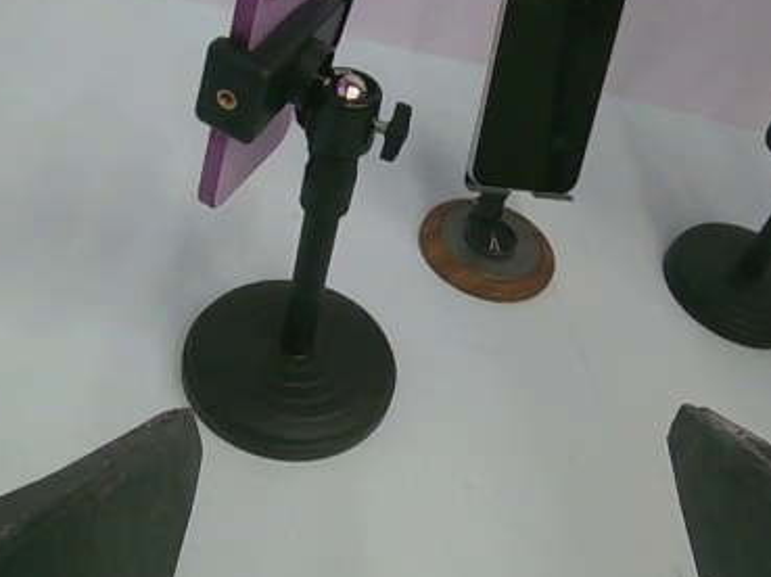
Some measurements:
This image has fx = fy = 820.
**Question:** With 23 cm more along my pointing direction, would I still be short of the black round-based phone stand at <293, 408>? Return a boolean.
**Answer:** false

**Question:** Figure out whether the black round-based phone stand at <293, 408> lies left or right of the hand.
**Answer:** left

